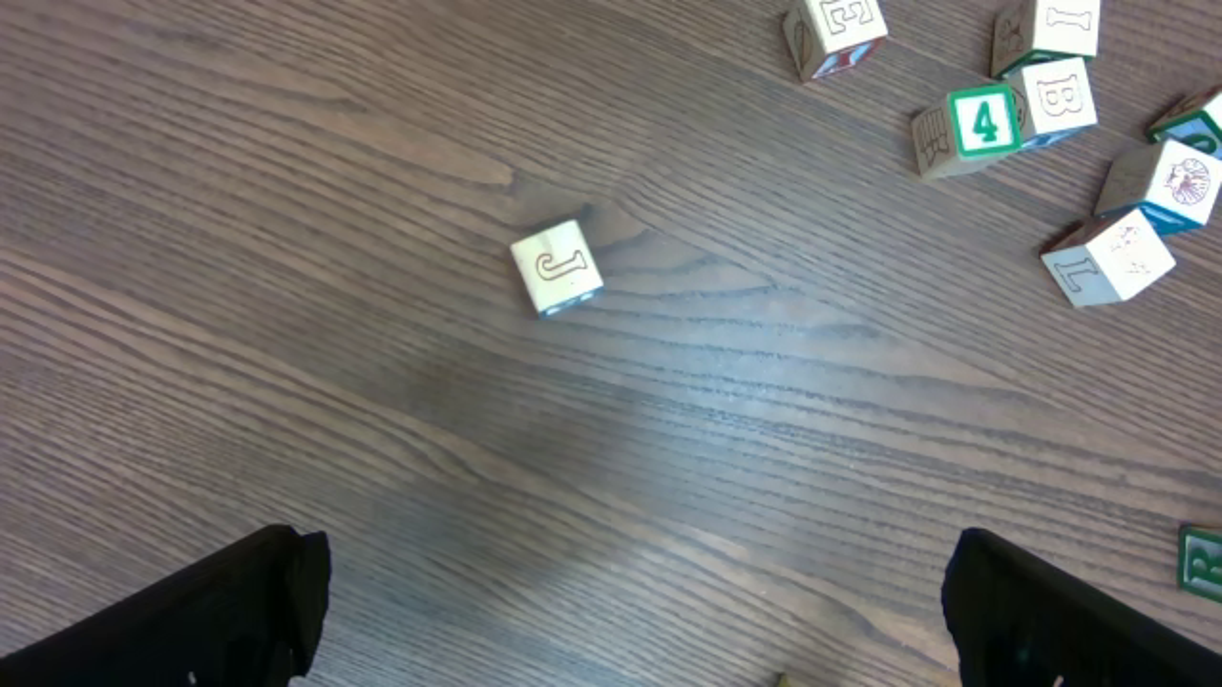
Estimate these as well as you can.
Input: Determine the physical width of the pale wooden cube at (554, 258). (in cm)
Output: 2.9
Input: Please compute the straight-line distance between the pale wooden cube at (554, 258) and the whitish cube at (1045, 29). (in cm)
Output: 24.0
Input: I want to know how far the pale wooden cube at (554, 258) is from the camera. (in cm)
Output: 25.6
